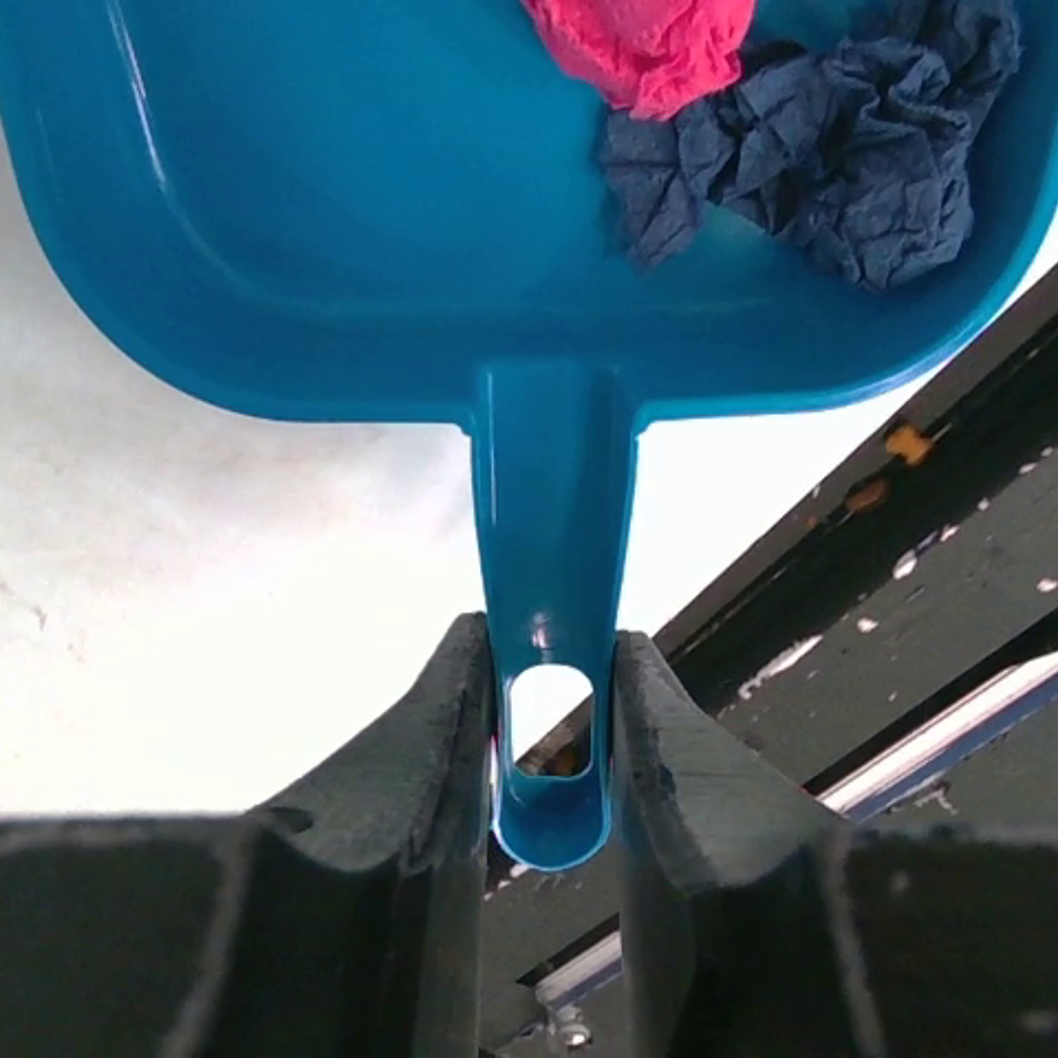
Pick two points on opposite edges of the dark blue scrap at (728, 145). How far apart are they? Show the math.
True span ≈ 4.4 cm
Edge pixels: (598, 145), (970, 145)
Span in pixels = 970 − 598 = 372 px
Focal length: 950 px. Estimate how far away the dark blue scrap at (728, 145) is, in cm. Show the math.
Depth = focal length × true span / span in pixels = 950 × 4.4 / 372 = 11.2 cm
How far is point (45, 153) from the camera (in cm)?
10.1
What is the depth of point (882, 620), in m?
0.206
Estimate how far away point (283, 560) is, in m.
0.189
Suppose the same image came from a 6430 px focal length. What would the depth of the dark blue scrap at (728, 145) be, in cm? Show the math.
Depth = focal length × true span / span in pixels = 6430 × 4.4 / 372 = 76.1 cm
